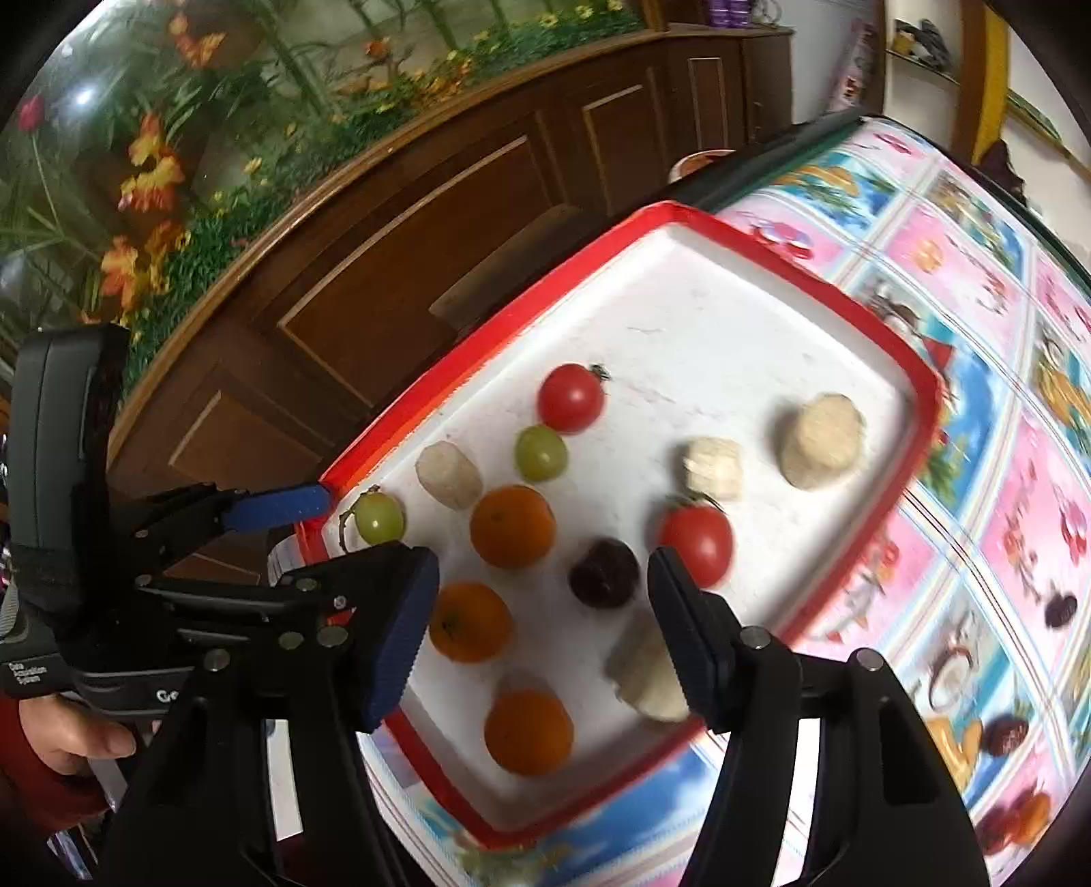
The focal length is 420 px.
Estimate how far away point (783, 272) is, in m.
0.19
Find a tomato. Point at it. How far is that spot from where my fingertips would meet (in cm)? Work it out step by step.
Where the fingertips would meet: pixel (544, 566), depth: about 12.9 cm
Tomato: pixel (570, 396), depth: about 18.4 cm
Forward = object depth - fingertip depth = 18.4 - 12.9 = 5.5 cm
Right of the fingertips: about 1.2 cm
Down from the fingertips: about -6.0 cm
Total distance = sqrt(forward^2 + right^2 + down^2) = sqrt(5.5^2 + 1.2^2 + (-6.0)^2) = 8.2 cm
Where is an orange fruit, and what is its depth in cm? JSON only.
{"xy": [528, 725], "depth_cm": 12.9}
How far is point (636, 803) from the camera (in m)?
0.13
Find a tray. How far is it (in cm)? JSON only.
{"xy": [710, 333], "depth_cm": 20.5}
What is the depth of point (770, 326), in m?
0.20
